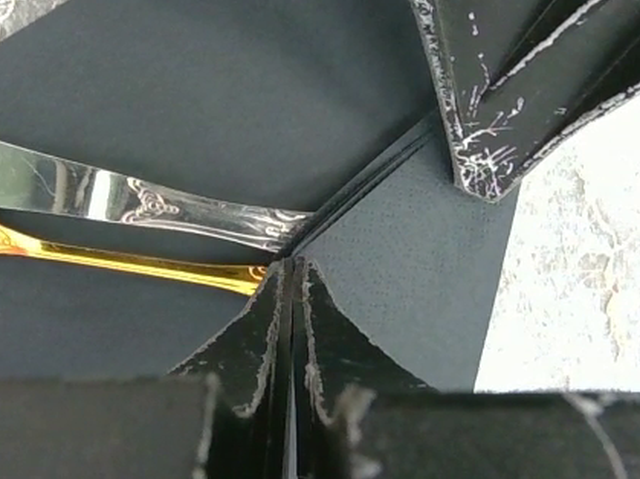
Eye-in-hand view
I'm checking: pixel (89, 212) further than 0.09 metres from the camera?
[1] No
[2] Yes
2
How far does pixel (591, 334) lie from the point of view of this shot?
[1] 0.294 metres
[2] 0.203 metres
2
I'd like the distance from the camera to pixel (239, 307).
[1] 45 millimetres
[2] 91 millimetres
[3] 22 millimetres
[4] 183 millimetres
4
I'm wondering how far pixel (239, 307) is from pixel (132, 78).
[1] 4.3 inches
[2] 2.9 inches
2
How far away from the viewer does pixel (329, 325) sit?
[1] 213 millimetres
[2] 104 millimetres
2
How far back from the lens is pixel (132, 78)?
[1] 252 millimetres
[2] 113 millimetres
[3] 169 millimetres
3
